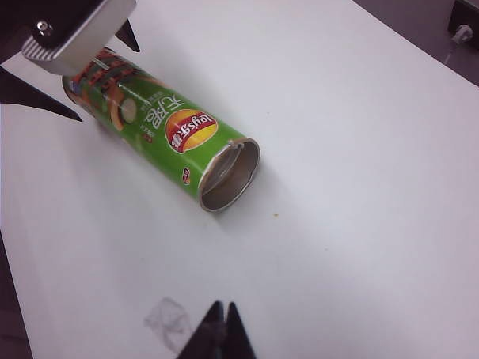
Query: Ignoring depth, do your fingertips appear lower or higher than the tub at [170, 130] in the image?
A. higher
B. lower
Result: B
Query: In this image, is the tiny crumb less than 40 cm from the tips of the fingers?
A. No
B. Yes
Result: B
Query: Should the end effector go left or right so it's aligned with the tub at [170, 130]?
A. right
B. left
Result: B
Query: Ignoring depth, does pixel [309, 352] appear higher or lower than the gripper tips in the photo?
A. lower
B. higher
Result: A
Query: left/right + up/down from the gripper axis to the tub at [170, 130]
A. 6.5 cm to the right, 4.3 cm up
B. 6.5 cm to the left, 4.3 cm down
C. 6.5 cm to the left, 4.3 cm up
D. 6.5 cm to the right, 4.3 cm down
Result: B
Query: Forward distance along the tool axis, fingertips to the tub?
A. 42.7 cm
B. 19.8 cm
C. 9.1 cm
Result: B
